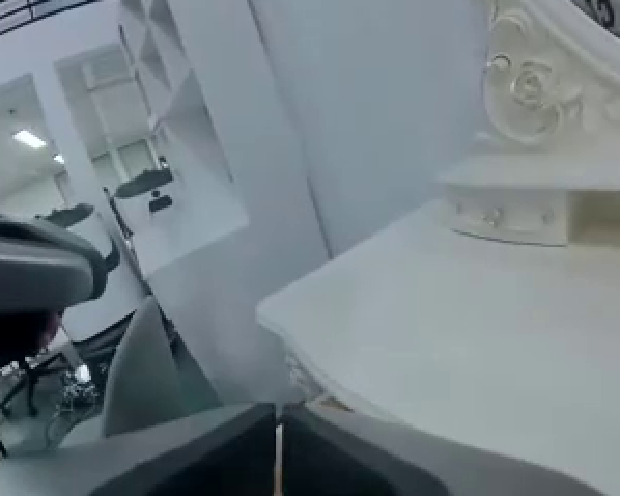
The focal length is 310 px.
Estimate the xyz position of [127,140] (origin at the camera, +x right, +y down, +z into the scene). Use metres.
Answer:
(-2.118, -1.274, 3.202)

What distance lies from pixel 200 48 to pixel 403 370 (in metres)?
0.978

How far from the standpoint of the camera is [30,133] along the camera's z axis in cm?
279.2

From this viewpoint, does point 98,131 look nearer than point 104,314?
No

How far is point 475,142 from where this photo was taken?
19.02 inches

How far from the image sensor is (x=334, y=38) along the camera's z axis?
0.680 meters

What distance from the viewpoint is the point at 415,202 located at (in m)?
0.717

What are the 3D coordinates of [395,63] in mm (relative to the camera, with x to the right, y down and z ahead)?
(181, -381, 590)

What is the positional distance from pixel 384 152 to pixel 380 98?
12.8cm

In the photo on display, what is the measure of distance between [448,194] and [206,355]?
3.047ft

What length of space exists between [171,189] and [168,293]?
139.6cm

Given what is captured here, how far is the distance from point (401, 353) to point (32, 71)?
3372 millimetres

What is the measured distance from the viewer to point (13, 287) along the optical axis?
101 millimetres

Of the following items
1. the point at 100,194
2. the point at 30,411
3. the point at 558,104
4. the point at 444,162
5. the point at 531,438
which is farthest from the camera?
the point at 100,194

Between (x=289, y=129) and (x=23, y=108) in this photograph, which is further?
(x=23, y=108)

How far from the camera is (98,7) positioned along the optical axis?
2.044 meters

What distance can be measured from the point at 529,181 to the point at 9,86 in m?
3.529

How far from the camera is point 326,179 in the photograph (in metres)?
0.989

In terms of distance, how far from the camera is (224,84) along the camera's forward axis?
86.8 cm

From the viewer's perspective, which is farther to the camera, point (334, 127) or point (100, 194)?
point (100, 194)

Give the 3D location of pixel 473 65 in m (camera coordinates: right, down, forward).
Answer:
(0.282, -0.307, 0.462)

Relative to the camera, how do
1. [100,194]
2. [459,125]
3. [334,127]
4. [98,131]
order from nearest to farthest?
1. [459,125]
2. [334,127]
3. [100,194]
4. [98,131]

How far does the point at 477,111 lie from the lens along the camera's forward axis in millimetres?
463
